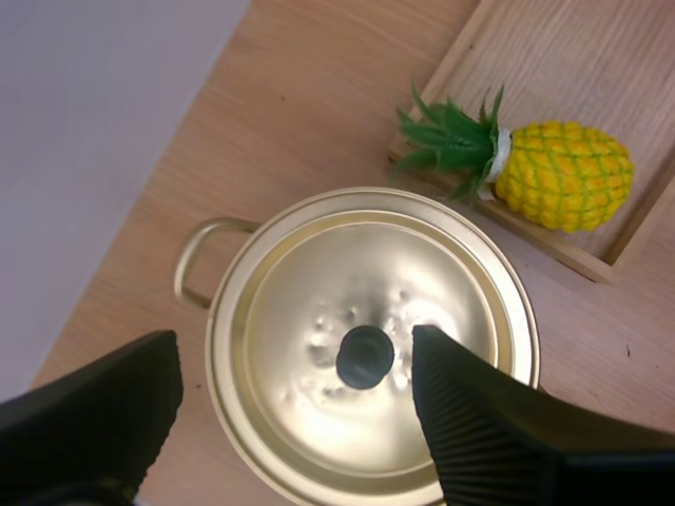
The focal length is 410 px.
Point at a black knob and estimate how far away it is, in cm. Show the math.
Location: (366, 357)
Edge pixels: (355, 389), (375, 327)
Size in pixels = √((375 - 355)² + (389 - 327)²) = 65 px
True size ≈ 3.1 cm
Depth = focal length × true size / size in pixels = 410 × 3.1 / 65 = 19.6 cm
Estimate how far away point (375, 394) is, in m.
0.210
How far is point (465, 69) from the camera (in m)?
0.269
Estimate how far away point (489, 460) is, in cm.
6.9
